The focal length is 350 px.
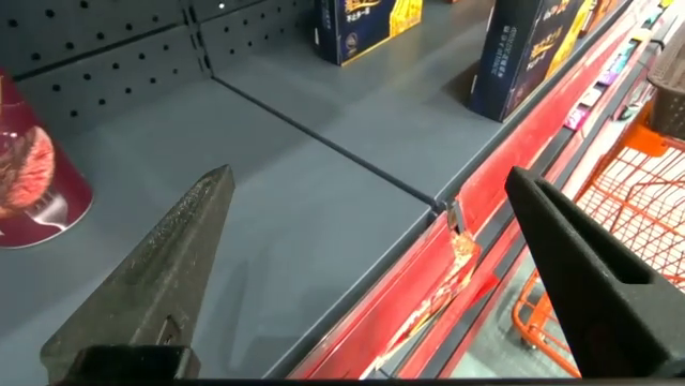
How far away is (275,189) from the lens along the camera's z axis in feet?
0.85

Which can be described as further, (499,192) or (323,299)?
(499,192)

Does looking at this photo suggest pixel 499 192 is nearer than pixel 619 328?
No

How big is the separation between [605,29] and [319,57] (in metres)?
0.37

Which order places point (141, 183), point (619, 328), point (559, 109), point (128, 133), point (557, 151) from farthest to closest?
point (557, 151)
point (559, 109)
point (128, 133)
point (141, 183)
point (619, 328)

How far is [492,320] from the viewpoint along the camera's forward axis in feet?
3.43

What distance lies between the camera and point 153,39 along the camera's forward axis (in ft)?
1.05

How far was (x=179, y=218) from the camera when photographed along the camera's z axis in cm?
9.7

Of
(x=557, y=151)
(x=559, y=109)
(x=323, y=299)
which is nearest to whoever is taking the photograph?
(x=323, y=299)

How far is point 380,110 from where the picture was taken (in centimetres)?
32.3

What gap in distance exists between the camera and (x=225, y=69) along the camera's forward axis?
15.10 inches

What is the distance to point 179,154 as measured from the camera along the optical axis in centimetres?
28.9

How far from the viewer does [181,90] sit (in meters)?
0.36

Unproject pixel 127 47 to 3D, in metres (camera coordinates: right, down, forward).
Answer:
(-0.191, -0.134, 0.309)

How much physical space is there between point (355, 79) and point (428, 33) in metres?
0.14

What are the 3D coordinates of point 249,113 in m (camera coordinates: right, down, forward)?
(-0.086, -0.079, 0.327)

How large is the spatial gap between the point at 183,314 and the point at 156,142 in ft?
0.85

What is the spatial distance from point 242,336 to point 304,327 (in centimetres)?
3.3

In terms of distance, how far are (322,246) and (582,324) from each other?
0.516 ft

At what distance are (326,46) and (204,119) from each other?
0.15 metres

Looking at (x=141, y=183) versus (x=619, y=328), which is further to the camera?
(x=141, y=183)

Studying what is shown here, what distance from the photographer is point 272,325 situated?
191 mm

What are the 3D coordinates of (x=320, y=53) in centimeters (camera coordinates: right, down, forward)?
(-2.4, -16.2, 39.0)
